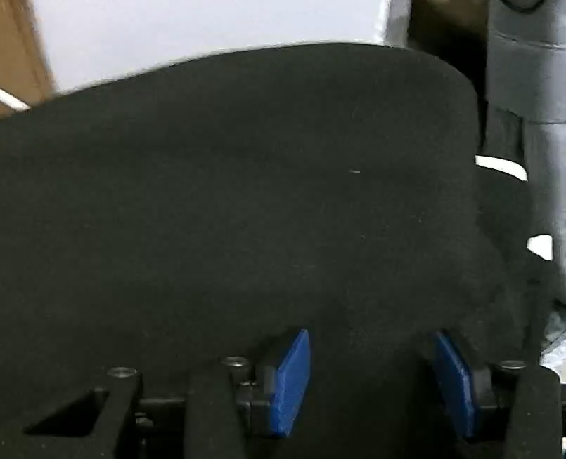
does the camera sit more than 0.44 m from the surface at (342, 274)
no
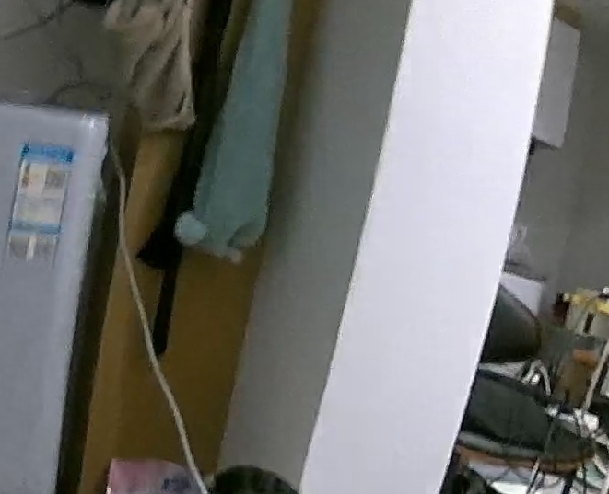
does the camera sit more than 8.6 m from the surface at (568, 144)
no
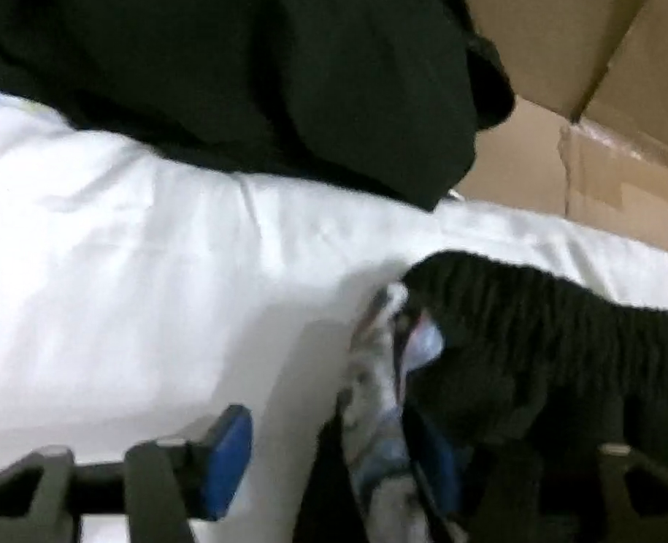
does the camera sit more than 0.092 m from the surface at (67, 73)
yes
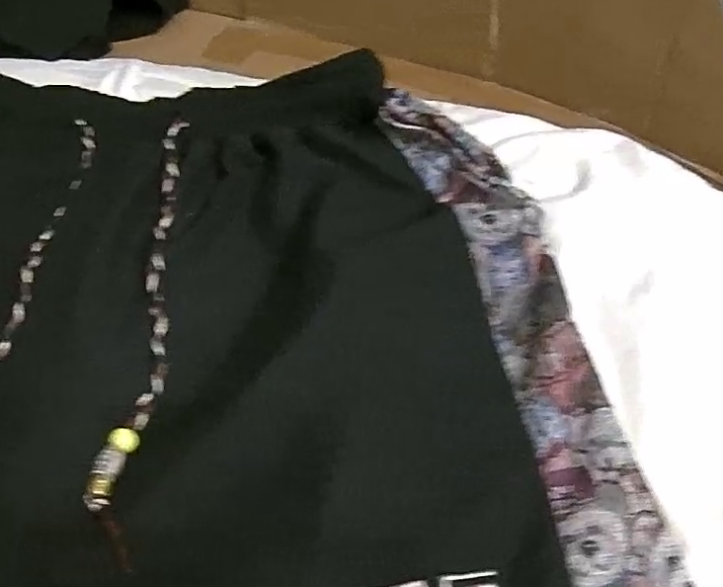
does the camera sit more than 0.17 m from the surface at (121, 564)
yes
